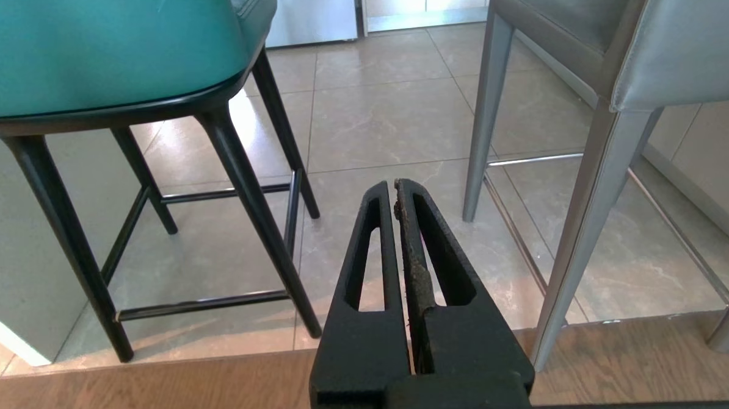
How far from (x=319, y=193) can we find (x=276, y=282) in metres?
0.328

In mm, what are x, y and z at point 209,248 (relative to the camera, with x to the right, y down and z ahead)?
(-406, 116, 1023)

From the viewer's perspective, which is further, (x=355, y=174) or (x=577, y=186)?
(x=355, y=174)

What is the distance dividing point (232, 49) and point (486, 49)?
1.588ft

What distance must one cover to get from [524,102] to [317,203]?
0.902 m

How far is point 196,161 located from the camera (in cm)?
133.4

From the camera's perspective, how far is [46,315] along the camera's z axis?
0.803 metres

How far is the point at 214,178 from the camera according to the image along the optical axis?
1.256 metres

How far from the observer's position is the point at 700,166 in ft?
2.985

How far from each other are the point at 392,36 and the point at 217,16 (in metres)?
1.822

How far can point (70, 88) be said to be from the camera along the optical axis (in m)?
0.420

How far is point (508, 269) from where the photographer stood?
2.990 ft

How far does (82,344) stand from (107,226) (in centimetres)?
31.5

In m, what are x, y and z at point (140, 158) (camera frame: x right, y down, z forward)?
(-0.511, -0.106, 0.890)

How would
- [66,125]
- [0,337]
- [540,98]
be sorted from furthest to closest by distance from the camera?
[540,98], [0,337], [66,125]

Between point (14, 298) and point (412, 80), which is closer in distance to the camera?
point (14, 298)

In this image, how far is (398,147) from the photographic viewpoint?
131.7cm

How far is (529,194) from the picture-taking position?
3.603 ft

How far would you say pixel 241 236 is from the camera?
105.1 centimetres

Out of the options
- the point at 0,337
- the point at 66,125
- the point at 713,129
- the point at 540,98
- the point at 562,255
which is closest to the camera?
the point at 66,125

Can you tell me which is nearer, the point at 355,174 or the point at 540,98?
the point at 355,174

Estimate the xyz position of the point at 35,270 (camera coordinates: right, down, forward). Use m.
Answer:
(-0.671, 0.134, 0.789)

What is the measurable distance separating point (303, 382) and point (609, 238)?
78.6cm
